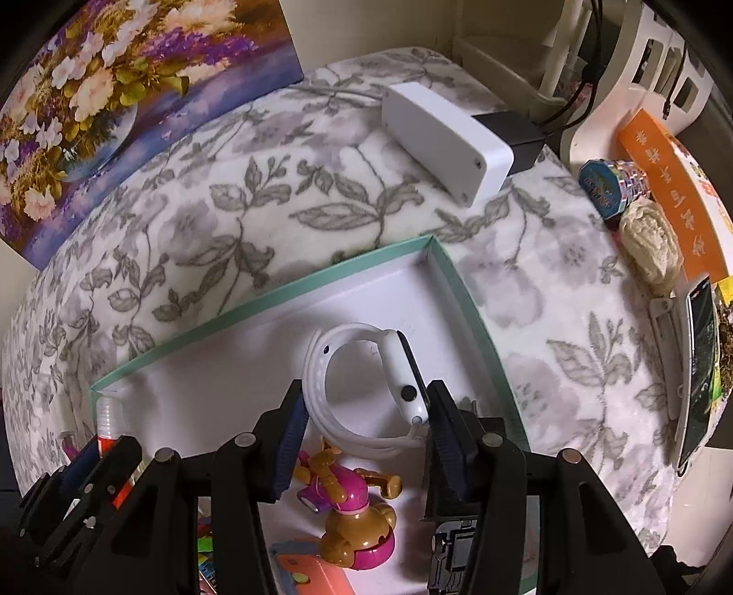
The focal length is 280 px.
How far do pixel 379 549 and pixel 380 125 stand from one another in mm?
297

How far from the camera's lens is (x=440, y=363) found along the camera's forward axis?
153 mm

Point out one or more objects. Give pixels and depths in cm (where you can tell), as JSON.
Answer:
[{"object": "bottle", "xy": [106, 426]}, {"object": "white smartwatch", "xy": [367, 380], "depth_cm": 15.4}, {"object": "white box", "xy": [445, 140], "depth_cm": 15.2}]

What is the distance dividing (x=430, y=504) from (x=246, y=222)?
0.705 ft

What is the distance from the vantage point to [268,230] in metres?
0.19

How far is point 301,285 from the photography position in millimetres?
147

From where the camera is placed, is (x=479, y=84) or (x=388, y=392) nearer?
(x=388, y=392)

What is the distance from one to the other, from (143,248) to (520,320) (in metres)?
0.32

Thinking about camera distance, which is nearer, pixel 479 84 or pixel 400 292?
pixel 400 292

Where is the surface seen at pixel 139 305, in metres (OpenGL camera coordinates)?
(-0.196, 0.008, -0.187)

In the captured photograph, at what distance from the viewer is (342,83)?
0.23 meters

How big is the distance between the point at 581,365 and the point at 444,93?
0.28 metres

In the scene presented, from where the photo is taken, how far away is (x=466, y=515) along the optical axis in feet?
0.32

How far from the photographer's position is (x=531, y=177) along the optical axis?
18.2 centimetres

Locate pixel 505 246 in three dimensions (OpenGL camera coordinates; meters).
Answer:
(0.094, 0.046, -0.169)

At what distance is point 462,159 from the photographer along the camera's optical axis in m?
0.15

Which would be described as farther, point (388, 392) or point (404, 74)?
point (404, 74)

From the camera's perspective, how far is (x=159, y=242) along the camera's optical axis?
0.20 metres
